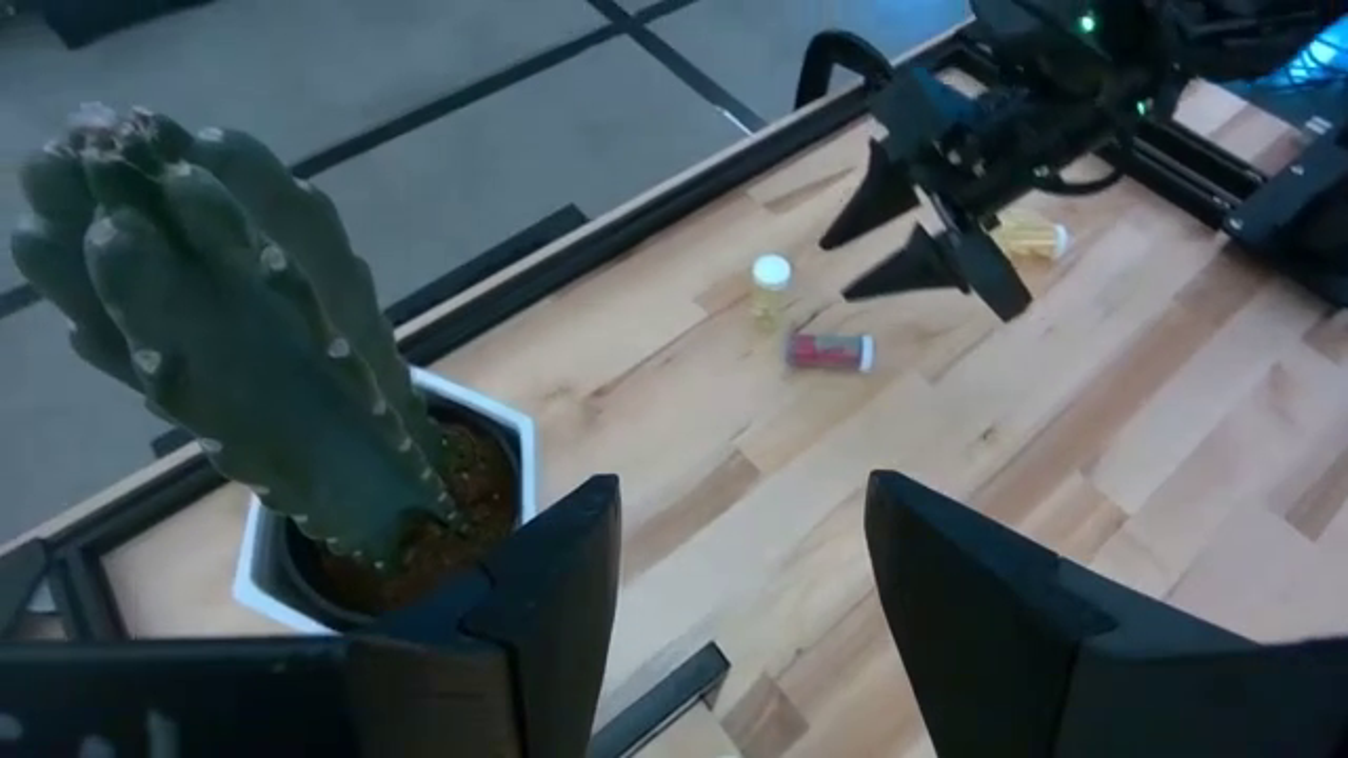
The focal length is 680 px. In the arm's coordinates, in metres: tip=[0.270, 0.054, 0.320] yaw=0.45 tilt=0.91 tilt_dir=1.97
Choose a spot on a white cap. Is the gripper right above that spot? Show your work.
White cap: pixel (769, 264)
Spot straight below the gripper: (670, 719)
Offset right in the image ≈ 0.068 m
Offset up in the image ≈ 0.293 m
Image right, in the arm's axes = (cos(yaw), sin(yaw)) = (cos(0.45), sin(0.45)) = (0.900, 0.435)
Image up, in the arm's axes = (-sin(yaw), cos(yaw)) = (-0.435, 0.900)
Move = offset right × image right + offset up × image up = 0.068 × (0.900, 0.435) + 0.293 × (-0.435, 0.900) = (-0.066, 0.293) m
New position = tip + move = (0.270, 0.054) + (-0.066, 0.293) = (0.204, 0.347) m
Length of the move = √((-0.066)² + 0.293²) = 0.300 m
Lined up (within 0.02 m)? 0.300 ≥ 0.02, so no
